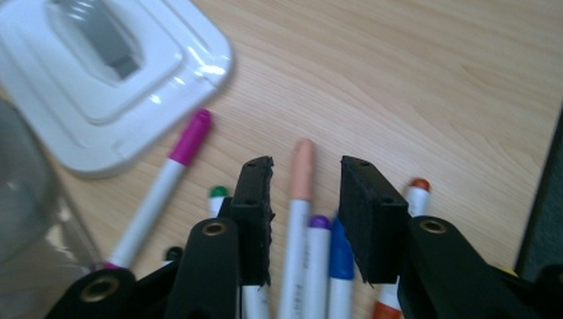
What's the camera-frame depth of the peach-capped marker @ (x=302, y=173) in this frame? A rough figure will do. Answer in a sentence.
That's 8 inches.

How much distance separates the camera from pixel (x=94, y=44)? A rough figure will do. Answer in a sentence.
It's about 9 inches away.

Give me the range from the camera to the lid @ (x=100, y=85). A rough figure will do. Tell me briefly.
Somewhere near 10 inches.

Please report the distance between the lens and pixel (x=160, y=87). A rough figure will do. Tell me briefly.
Roughly 10 inches.

